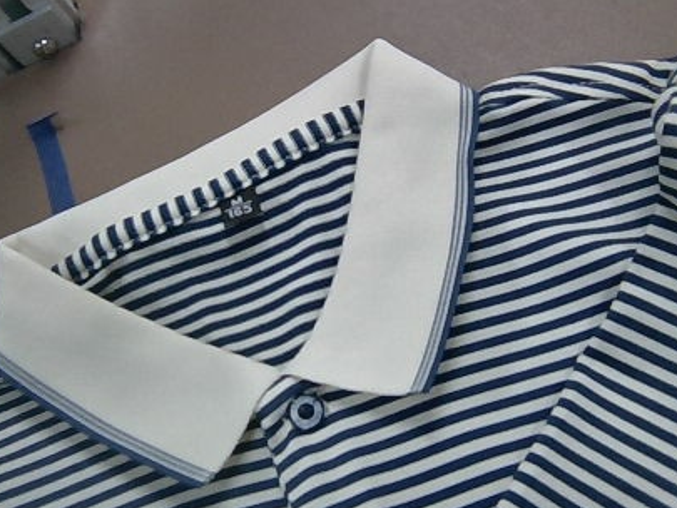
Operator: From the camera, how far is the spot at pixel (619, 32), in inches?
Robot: 10.7 in.
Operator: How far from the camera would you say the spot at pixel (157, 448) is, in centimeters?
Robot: 23.9 cm.
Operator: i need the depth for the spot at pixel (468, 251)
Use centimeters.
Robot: 24.8 cm.
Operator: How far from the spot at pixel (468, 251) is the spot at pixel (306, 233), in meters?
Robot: 0.056 m.
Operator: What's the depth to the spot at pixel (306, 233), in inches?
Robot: 10.4 in.
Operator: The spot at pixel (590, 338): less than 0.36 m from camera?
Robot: Yes.
